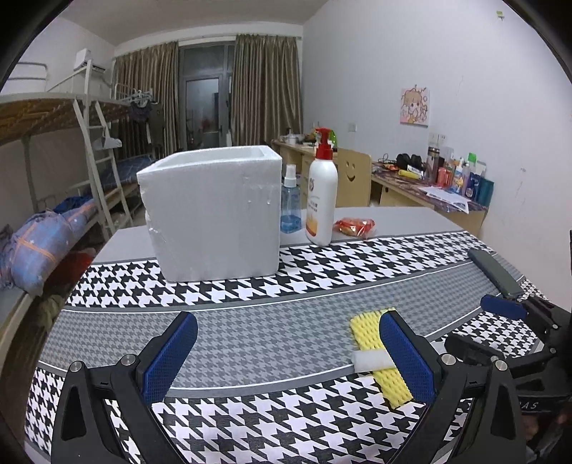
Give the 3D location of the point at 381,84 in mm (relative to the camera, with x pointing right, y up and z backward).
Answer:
(819, 1431, -1388)

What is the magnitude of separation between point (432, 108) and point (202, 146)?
136.17 inches

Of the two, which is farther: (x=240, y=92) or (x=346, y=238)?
(x=240, y=92)

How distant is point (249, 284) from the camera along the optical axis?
0.29m

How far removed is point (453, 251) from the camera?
0.38 meters

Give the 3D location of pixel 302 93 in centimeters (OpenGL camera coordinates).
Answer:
(26.0, 263.6, -305.4)

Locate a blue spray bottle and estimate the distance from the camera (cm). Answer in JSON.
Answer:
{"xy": [290, 207], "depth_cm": 40.2}

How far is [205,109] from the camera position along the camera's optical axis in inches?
117.88

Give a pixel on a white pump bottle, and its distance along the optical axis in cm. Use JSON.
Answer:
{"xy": [322, 200], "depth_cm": 34.0}

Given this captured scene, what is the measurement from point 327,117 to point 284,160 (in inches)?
32.53

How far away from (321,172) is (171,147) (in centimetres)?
366.5

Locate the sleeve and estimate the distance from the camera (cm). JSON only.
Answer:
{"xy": [372, 339], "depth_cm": 20.0}

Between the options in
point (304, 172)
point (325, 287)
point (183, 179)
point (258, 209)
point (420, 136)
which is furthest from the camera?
point (304, 172)

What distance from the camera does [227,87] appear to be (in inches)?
113.27

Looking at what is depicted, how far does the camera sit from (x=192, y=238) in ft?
0.83

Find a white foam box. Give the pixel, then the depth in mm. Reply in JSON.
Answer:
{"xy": [215, 211], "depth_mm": 241}

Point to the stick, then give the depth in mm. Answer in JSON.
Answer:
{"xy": [370, 361], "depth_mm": 170}

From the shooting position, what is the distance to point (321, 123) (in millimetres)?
2700

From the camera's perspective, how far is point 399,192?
0.85 metres

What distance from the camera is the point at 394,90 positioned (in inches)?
50.33

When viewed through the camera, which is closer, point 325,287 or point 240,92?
point 325,287

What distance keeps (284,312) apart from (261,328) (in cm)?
3.5

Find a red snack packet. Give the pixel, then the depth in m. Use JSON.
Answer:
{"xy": [356, 227], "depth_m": 0.409}
